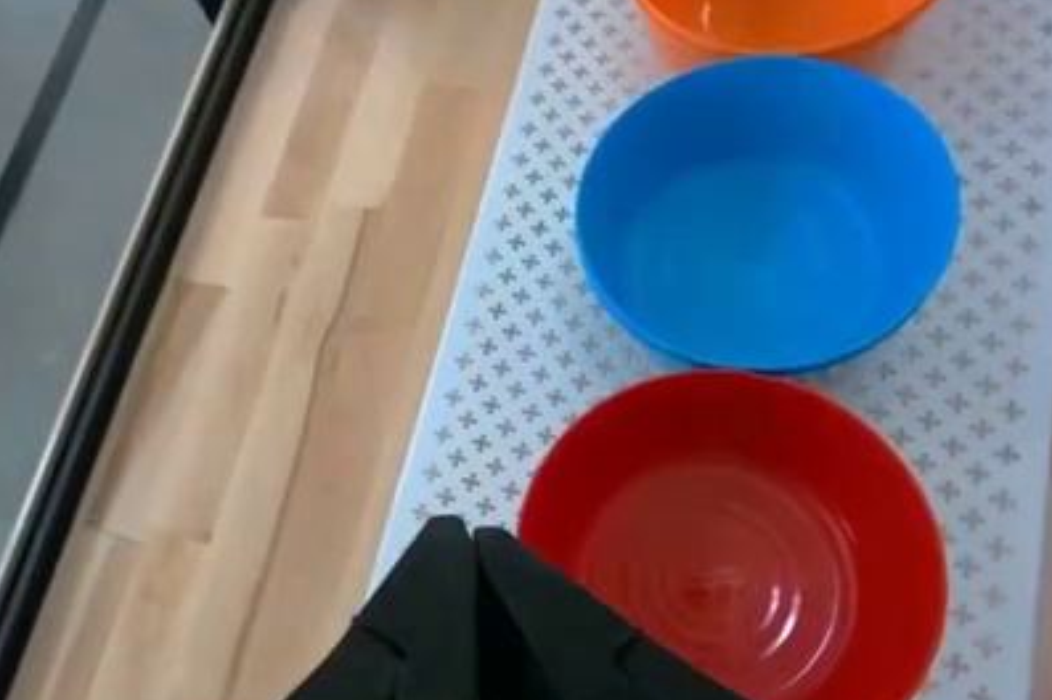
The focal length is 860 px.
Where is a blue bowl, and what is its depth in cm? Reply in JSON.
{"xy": [769, 194], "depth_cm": 32.5}
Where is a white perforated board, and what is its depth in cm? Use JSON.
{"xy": [952, 388], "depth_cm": 29.6}
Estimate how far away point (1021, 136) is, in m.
0.318
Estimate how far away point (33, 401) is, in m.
1.652
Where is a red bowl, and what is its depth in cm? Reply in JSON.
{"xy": [727, 505], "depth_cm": 28.3}
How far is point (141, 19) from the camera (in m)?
1.954
